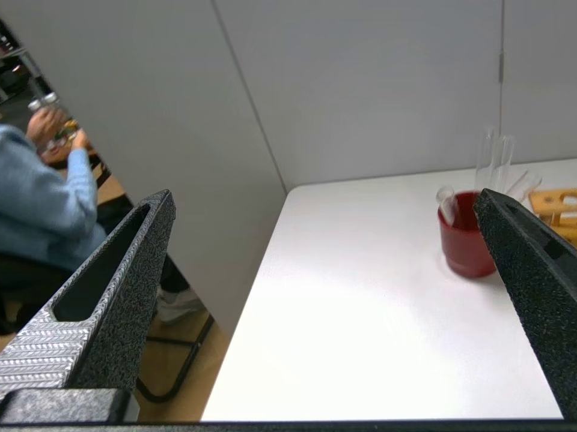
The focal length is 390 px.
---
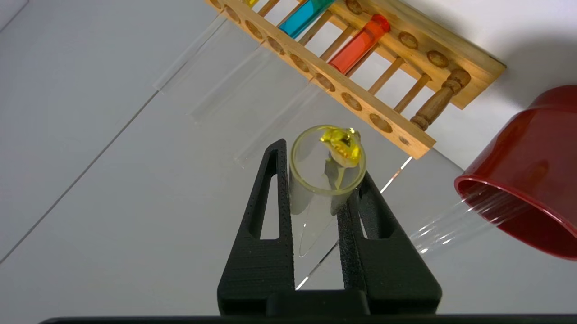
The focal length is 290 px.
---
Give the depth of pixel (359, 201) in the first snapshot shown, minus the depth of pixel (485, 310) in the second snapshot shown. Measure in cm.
32.8 cm

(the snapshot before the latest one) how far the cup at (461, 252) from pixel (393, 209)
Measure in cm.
About 18.7 cm

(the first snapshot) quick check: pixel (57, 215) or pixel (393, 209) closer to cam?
Pixel (393, 209)

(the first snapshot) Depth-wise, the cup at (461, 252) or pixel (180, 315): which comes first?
The cup at (461, 252)

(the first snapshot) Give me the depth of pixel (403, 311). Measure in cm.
About 50.7 cm

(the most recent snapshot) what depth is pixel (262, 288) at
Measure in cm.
About 6.9 cm

